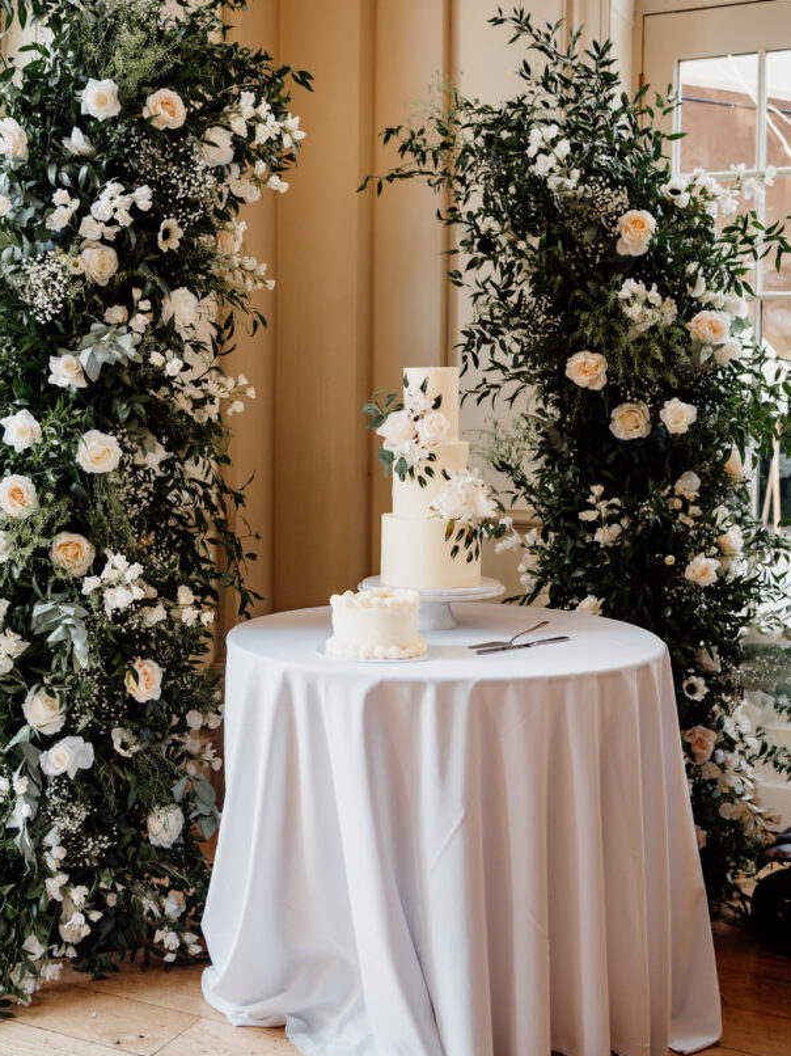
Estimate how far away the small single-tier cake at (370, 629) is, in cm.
231.2
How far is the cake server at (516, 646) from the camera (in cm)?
239.6
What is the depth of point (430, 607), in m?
2.606
